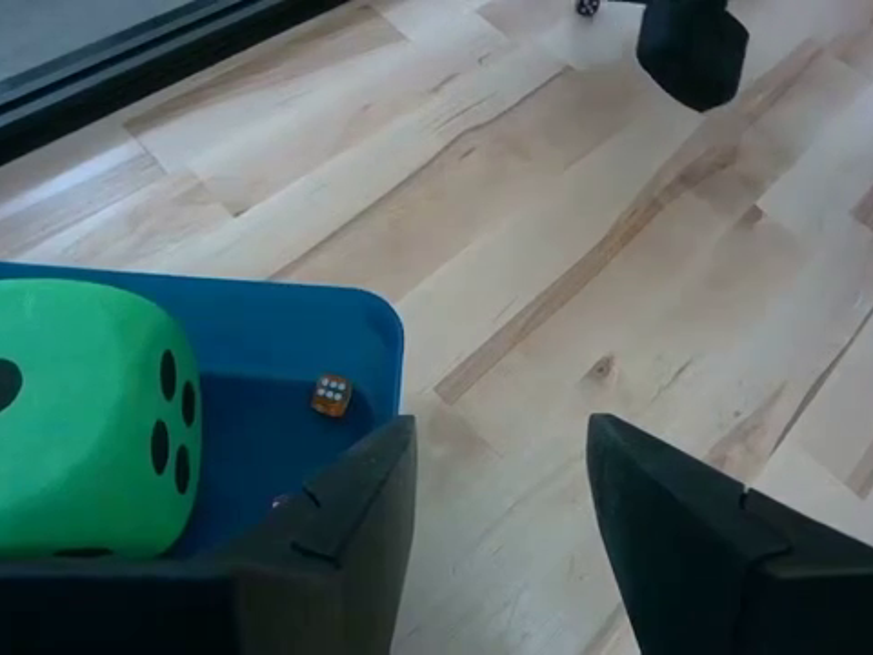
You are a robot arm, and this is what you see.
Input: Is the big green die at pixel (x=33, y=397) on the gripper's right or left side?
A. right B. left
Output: B. left
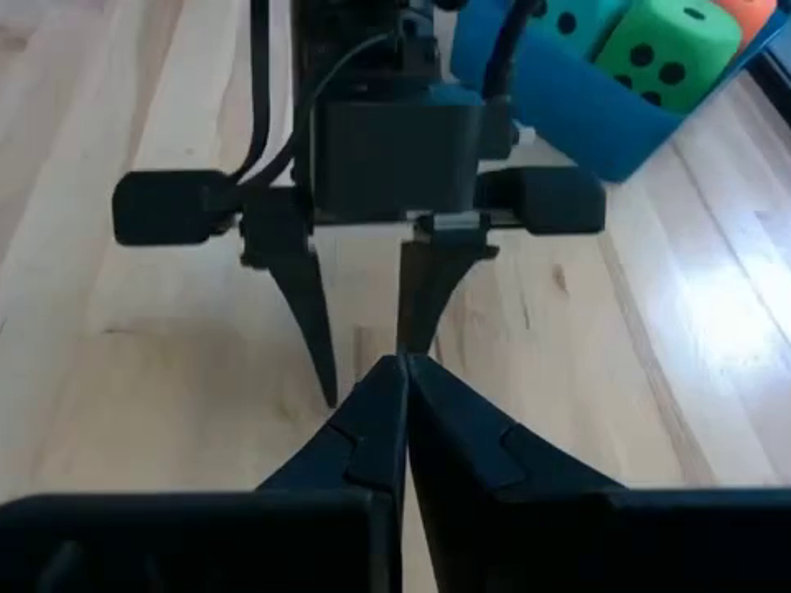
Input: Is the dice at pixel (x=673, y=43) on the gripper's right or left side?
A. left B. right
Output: B. right
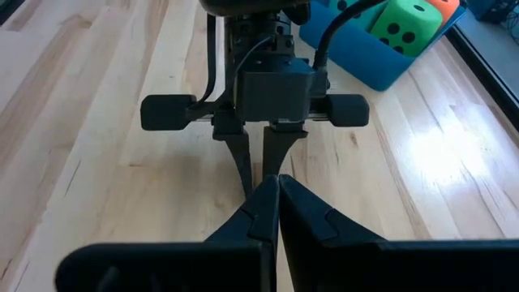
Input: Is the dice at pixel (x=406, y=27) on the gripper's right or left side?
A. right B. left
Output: A. right
